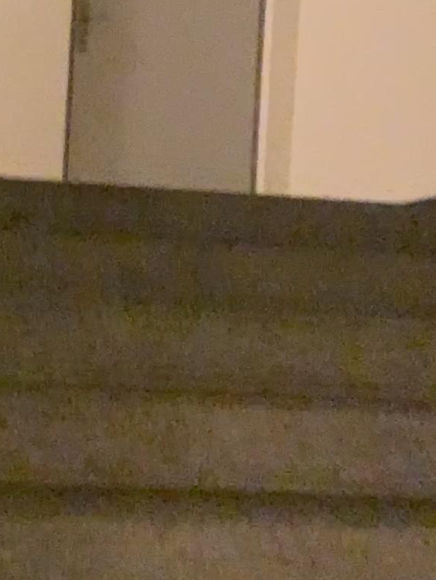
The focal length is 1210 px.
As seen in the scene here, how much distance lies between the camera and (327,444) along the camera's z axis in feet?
7.60

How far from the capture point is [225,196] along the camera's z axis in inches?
131

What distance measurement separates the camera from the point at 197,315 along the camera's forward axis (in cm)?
266

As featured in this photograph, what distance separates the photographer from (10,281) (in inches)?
106

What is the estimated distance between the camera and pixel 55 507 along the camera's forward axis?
6.73 ft

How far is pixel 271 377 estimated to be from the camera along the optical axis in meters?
2.49

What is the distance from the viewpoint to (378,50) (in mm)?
4560

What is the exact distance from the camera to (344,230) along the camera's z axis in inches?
125

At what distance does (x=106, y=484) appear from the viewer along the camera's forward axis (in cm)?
212
